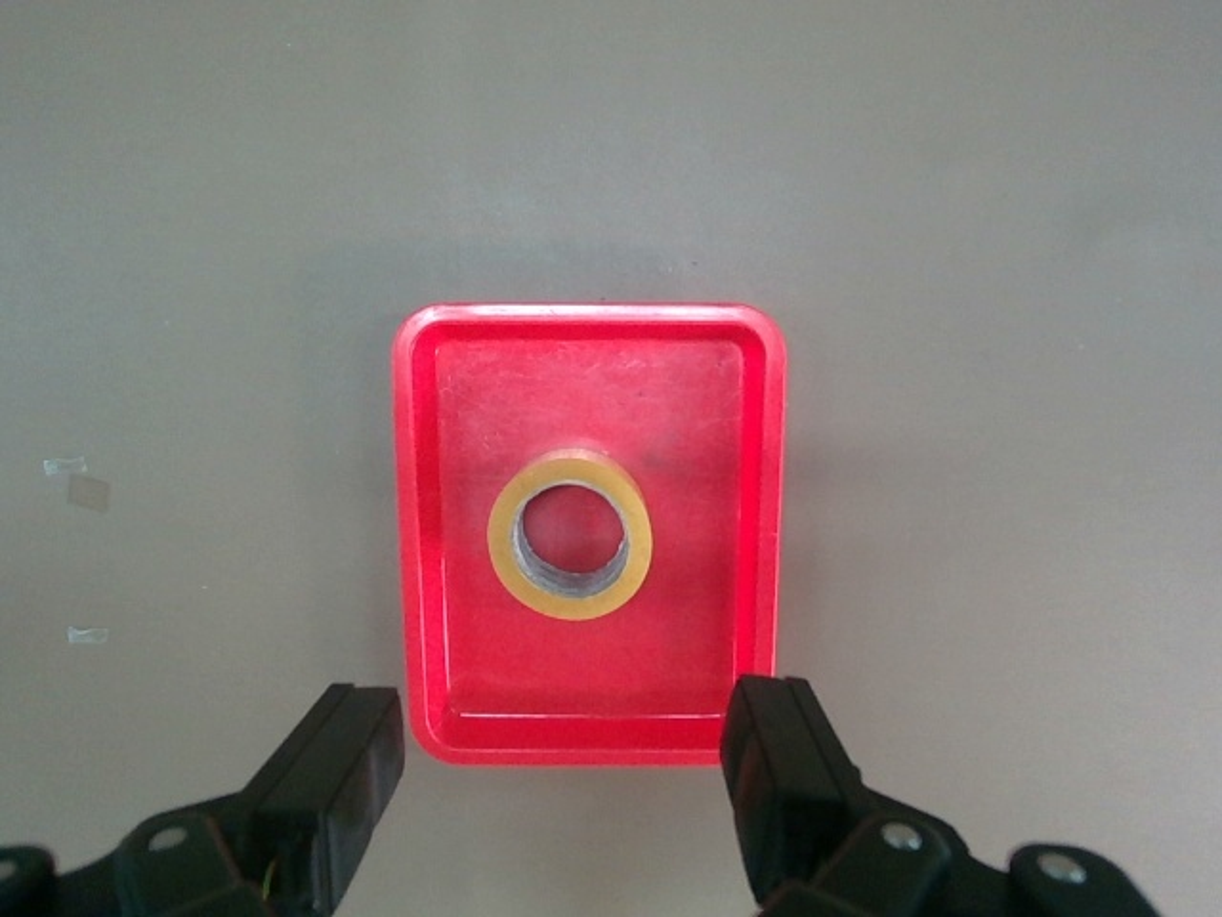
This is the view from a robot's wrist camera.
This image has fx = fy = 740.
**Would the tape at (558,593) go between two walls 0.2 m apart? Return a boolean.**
True

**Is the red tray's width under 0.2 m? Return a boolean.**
False

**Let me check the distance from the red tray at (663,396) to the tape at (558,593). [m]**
distance from the red tray at (663,396) to the tape at (558,593) is roughly 0.156 m

